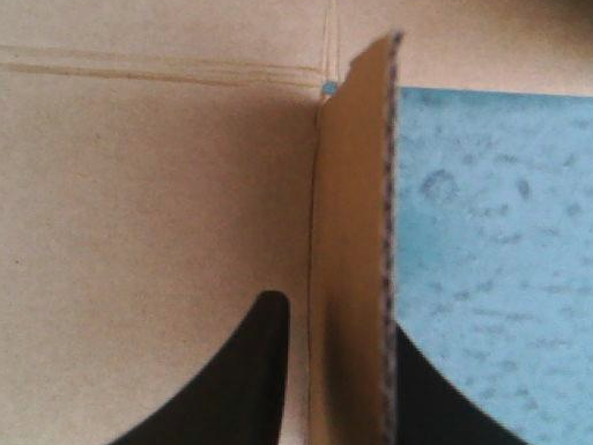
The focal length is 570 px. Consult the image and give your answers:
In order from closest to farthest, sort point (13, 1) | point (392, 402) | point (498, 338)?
1. point (392, 402)
2. point (13, 1)
3. point (498, 338)

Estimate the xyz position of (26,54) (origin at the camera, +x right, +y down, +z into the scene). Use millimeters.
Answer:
(-66, -41, 139)

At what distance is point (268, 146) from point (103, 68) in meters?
0.04

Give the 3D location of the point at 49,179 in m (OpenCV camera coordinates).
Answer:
(-0.062, -0.011, 0.146)

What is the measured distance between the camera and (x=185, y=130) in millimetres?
146

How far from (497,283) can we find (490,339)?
0.02 meters

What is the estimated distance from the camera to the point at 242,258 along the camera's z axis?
155mm

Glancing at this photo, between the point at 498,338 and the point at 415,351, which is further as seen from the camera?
the point at 498,338

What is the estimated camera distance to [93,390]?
0.522ft

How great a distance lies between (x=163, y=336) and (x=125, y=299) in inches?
0.56

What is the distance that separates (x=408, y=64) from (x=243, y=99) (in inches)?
1.74

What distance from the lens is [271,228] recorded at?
0.15 metres

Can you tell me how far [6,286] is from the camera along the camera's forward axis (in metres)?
0.15

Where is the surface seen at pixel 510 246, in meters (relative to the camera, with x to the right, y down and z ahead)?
(0.059, 0.007, 0.157)

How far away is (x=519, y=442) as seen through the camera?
0.234ft

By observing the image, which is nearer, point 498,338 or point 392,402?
point 392,402

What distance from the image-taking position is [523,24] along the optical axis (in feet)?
0.48

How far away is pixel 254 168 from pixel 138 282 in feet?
0.14

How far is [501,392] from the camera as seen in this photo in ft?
0.54

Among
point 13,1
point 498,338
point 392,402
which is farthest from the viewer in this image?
point 498,338

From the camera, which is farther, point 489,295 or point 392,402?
point 489,295

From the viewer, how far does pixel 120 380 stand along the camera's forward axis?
6.26 inches

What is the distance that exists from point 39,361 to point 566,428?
0.486 feet
